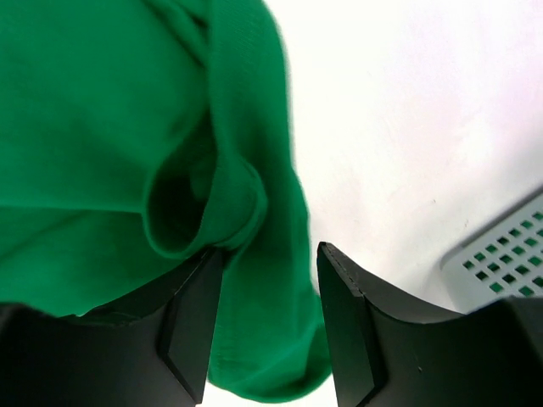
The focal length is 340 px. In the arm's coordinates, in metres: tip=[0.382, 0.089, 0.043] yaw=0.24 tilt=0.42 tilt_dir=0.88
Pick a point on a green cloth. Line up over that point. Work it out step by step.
Green cloth: pixel (146, 143)
Spot straight below the gripper: (263, 238)
Gap right in the picture ≈ -0.041 m
Gap up in the picture ≈ 0.049 m
Picture right, in the arm's axes = (cos(yaw), sin(yaw)) = (cos(0.24), sin(0.24)) = (0.971, 0.238)
Picture up, in the arm's axes = (-sin(yaw), cos(yaw)) = (-0.238, 0.971)
Move = gap right × picture right + gap up × picture up = -0.041 × (0.971, 0.238) + 0.049 × (-0.238, 0.971) = (-0.051, 0.038) m
Goal = tip + move = (0.382, 0.089) + (-0.051, 0.038) = (0.331, 0.127) m
Distance to move = √((-0.051)² + 0.038²) = 0.064 m
Lined up to begin with (within 0.02 m)? 0.064 ≥ 0.02, so no
